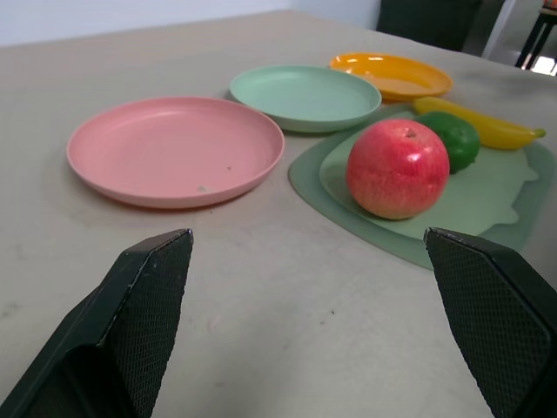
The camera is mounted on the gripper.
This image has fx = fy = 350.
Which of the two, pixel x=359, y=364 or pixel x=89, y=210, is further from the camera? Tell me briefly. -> That would be pixel x=89, y=210.
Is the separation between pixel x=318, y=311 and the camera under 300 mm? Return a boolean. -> True
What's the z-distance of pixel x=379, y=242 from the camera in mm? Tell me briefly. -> Roughly 257 mm.
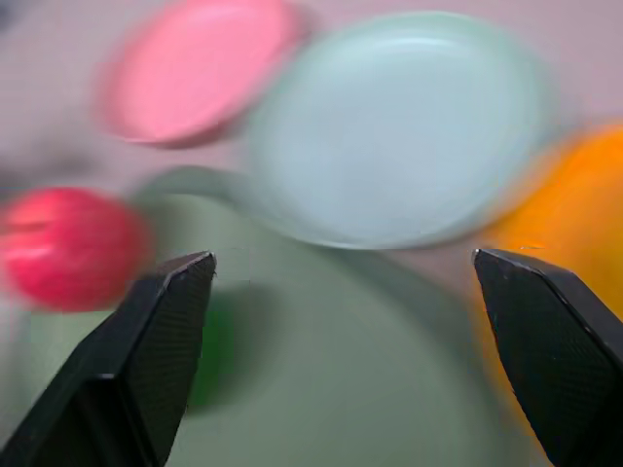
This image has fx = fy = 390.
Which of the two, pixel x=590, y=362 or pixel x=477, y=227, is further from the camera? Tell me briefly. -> That would be pixel x=477, y=227.
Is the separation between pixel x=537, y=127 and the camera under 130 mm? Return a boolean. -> False
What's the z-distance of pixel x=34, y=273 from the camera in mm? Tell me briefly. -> Roughly 203 mm.
